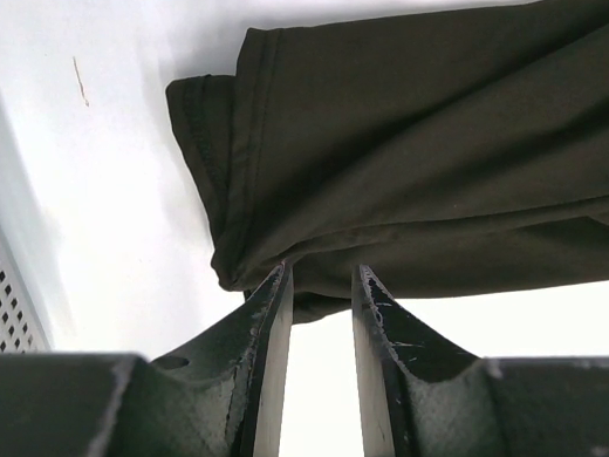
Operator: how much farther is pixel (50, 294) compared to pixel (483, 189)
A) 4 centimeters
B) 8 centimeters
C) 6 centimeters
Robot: B
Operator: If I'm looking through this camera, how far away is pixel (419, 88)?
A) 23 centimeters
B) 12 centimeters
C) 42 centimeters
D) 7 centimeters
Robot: A
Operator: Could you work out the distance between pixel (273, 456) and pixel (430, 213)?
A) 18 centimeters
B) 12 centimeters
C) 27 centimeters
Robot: A
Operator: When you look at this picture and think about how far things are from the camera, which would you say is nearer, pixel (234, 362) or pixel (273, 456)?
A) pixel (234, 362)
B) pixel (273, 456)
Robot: A
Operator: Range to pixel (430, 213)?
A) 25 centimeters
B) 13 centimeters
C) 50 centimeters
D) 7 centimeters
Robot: A
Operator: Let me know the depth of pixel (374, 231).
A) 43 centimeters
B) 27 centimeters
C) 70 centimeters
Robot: B
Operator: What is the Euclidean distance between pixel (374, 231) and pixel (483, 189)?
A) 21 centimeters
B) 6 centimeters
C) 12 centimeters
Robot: B
